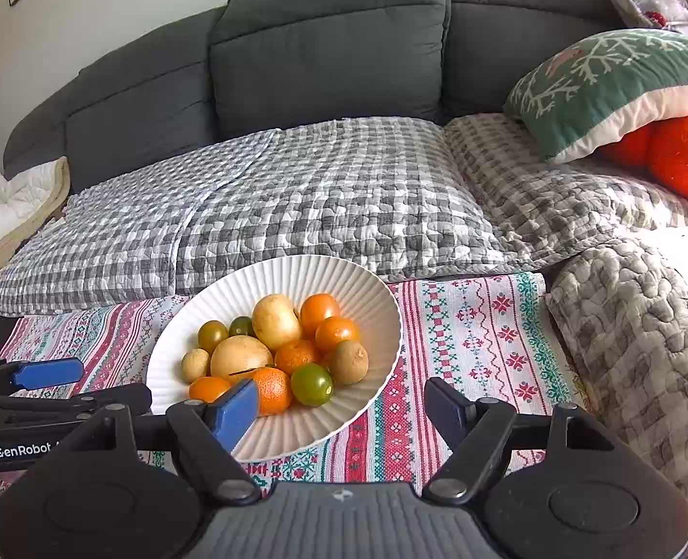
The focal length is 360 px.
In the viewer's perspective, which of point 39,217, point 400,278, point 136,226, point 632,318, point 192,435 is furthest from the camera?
point 39,217

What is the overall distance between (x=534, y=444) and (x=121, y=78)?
1.201m

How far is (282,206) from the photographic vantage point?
0.405 m

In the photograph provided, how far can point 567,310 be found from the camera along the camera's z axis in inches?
9.73

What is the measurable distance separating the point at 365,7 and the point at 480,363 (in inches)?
29.52

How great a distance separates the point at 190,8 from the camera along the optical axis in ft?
2.649

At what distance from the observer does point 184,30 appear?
29.87 inches

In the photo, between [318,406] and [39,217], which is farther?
[39,217]

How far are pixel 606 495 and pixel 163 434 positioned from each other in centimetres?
10.1

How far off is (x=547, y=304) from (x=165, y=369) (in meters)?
0.323

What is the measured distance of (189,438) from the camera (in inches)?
2.77

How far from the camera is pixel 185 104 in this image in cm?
79.3

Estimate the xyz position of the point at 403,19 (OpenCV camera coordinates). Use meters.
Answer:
(0.125, -0.552, 0.608)

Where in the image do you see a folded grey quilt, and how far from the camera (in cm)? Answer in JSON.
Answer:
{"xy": [642, 339], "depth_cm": 18.1}

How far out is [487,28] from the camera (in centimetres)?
58.9

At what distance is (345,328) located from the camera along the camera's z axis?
249 millimetres

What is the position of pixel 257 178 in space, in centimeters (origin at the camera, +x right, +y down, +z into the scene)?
(-12.8, -15.0, 51.0)

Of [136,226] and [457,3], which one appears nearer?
[136,226]
